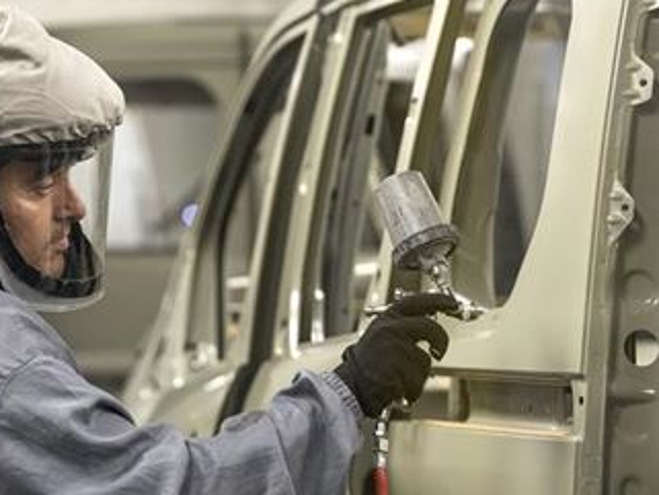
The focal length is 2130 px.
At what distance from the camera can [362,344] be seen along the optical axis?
3597 mm

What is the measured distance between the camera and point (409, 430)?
4.16 meters

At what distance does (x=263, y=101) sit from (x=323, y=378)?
2.71m

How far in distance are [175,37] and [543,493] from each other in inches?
331

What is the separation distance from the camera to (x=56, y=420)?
324cm

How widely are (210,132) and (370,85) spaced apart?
746cm

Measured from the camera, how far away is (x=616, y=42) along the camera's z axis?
12.3 ft

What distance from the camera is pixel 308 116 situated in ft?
17.8

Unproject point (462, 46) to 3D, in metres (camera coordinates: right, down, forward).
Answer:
(0.46, -0.69, 7.30)

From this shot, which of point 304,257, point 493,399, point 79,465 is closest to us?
point 79,465

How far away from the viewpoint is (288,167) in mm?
5463

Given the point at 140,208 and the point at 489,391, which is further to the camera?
the point at 140,208

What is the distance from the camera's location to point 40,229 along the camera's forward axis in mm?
3518

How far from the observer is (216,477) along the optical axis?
3348 mm

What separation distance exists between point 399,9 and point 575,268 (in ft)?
4.21

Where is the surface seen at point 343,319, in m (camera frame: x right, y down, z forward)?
(0.03, 0.18, 5.20)

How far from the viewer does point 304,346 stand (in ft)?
16.3

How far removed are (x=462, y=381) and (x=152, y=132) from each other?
8.63m

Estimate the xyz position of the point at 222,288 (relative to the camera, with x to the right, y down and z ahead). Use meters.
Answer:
(-0.32, 0.12, 6.47)

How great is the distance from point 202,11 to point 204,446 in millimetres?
9500

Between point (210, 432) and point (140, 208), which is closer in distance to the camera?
point (210, 432)

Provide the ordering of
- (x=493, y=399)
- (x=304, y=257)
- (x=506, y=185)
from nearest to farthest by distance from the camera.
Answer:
(x=493, y=399) < (x=304, y=257) < (x=506, y=185)
